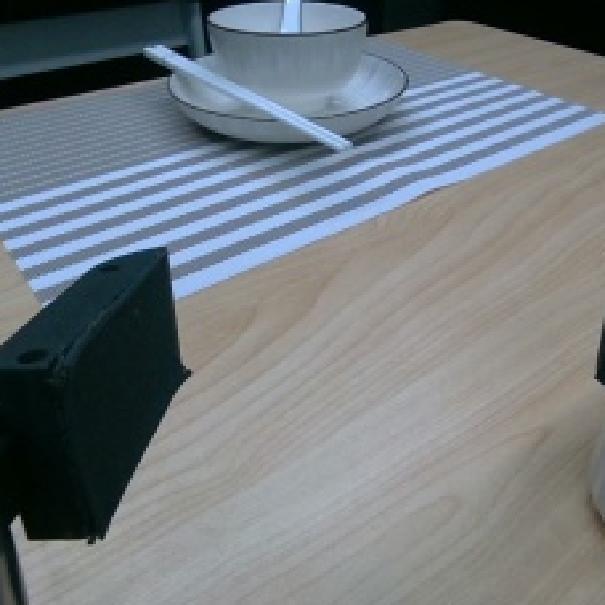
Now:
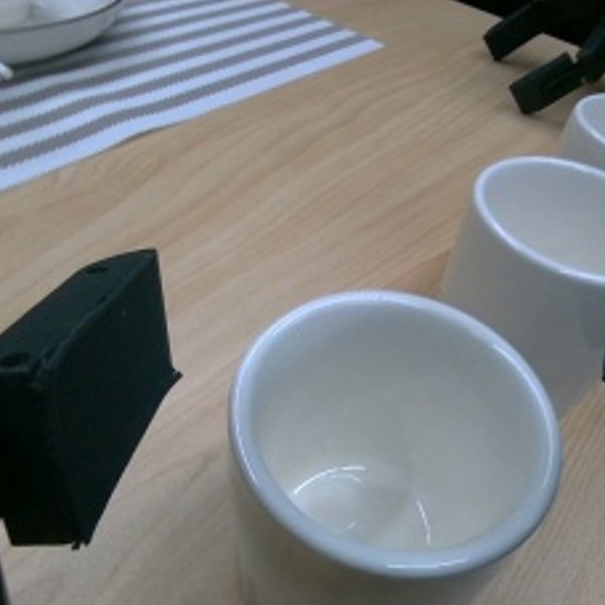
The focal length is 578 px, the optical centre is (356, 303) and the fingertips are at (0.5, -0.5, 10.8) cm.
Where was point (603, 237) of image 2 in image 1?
out of view
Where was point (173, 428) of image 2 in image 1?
[512, 408]
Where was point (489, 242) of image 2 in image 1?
out of view
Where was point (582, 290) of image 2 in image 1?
out of view
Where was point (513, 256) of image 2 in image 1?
out of view
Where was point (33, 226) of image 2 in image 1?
[369, 258]
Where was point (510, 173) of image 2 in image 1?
out of view
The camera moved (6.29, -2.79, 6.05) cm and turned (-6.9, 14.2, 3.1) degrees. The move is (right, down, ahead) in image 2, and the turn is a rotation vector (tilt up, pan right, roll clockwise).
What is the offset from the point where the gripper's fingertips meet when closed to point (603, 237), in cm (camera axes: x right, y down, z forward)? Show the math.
In image 1: out of view, so can't triangulate
Depth by eye ≈ 19.2 cm
Right of the camera = (x - centre x) · depth / focal length = (603 - 356) · 19.2 / 578 = 8.2 cm
Down from the camera = (y - centre y) · depth / focal length = (237 - 303) · 19.2 / 578 = -2.2 cm
Offset = (right, down, depth) - fingertips = (8.2, -2.2, 19.2) - (0.5, -0.5, 10.8) = (7.7, -1.7, 8.4) cm
Would the fingertips close on that exact spot? no
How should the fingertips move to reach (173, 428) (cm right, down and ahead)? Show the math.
In image 1: (512, 408)
Lens distortion: small
Corrected for the turn = (512, 408) rotated by (6.9, -14.2, -3.1) degrees = (367, 330)
Parallax in x = 367 - 173 = 194 px
Pixels from centre = 367 - 356 = 11 px
Depth = (focal length · move right - pixels from centre · move ahead) / parallax = (578 · 6.29 - 11 · 6.05) / 194 = (3635.62 - 66.55) / 194 = 3569.07 / 194 = 18.4 cm
Right of the camera = (x - centre x) · depth / focal length = (173 - 356) · 18.4 / 578 = -5.8 cm
Down from the camera = (y - centre y) · depth / focal length = (428 - 303) · 18.4 / 578 = 4.0 cm
Offset = (right, down, depth) - fingertips = (-5.8, 4.0, 18.4) - (0.5, -0.5, 10.8) = (-6.3, 4.5, 7.6) cm
Would the fingertips close on that exact spot? no
